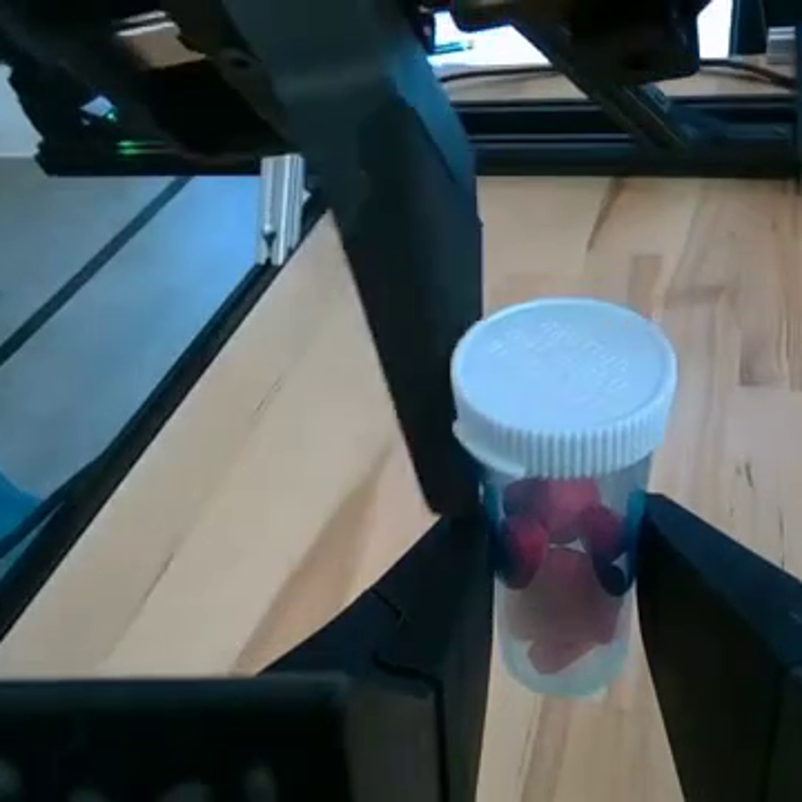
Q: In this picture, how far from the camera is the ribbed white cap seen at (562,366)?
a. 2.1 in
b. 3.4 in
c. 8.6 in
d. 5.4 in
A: b.
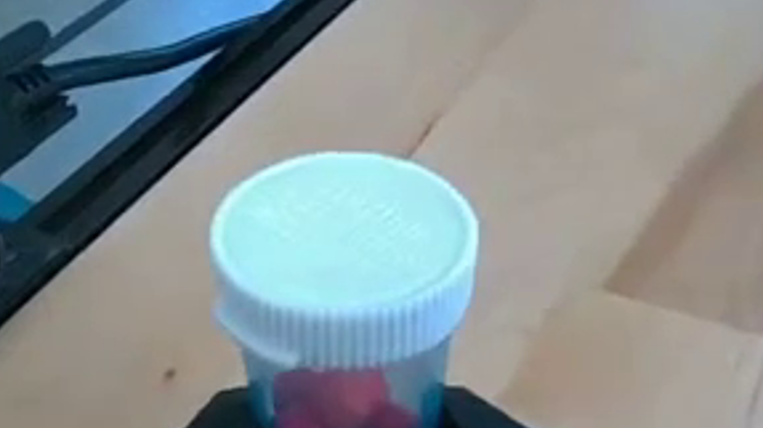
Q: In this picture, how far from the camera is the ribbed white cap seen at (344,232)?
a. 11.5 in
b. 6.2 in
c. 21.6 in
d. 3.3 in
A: d.
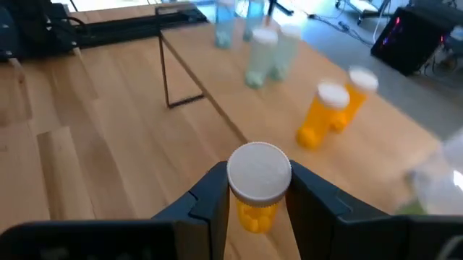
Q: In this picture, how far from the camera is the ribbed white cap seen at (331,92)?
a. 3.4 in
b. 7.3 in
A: b.
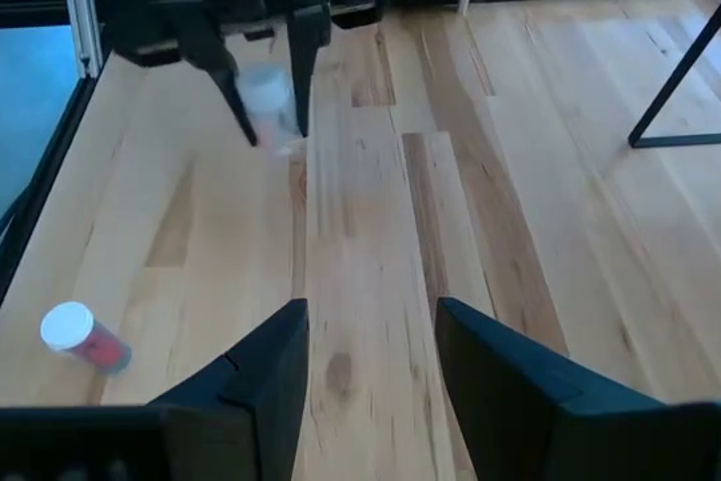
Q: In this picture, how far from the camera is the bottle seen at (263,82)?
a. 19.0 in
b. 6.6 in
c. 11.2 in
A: c.
